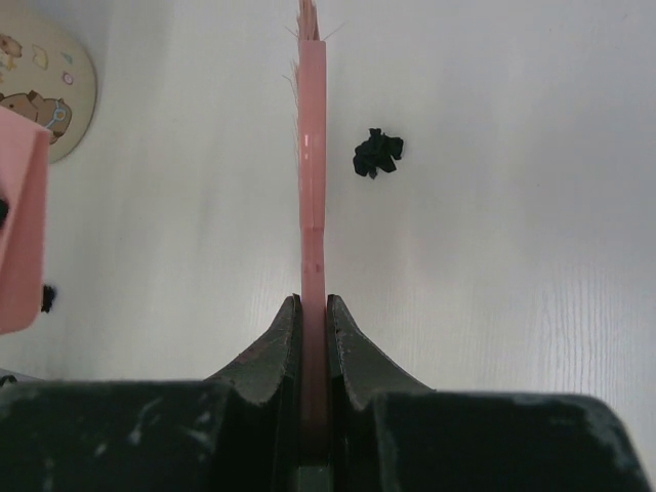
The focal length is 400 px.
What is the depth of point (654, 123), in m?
0.343
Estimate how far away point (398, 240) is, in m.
0.415
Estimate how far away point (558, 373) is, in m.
0.355
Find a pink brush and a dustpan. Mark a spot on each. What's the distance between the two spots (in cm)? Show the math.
Pink brush: at (311, 71), depth ≈ 14.1 cm
Dustpan: at (24, 138), depth ≈ 18.6 cm
Difference in the image plane ≈ 13.7 cm
Depth difference = 18.6 − 14.1 = 4.5 cm
Total distance = √(difference in the image plane² + depth difference²) = √(13.7² + 4.5²) = 14.4 cm
